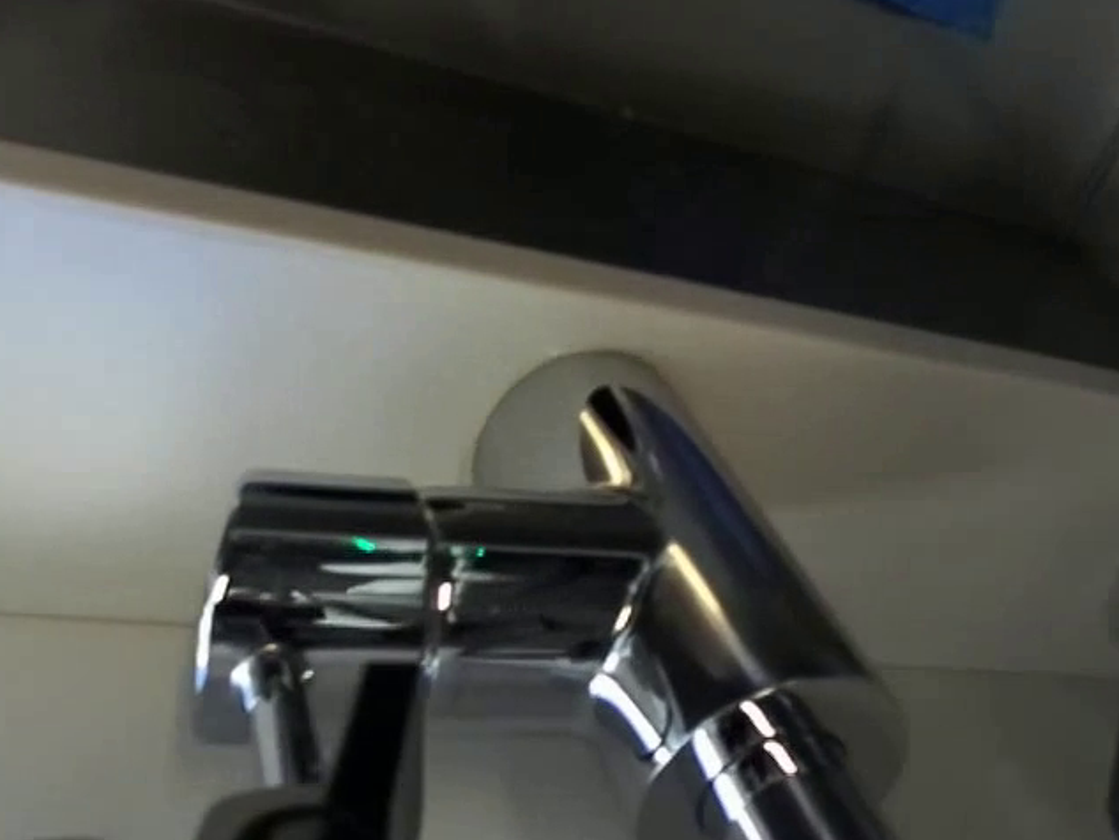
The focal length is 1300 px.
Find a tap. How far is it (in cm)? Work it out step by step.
Location: (589, 577)
Edges: (241, 490), (903, 744)
Size in pixels = sqrt((903 - 241)^2 + (744 - 490)^2) = 709 px
Physical size ≈ 12.2 cm
Distance = focal length * physical size / size in pixels = 1300 * 12.2 / 709 = 22.4 cm
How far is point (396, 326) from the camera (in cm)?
26.6
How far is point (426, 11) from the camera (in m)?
0.400
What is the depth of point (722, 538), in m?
0.244
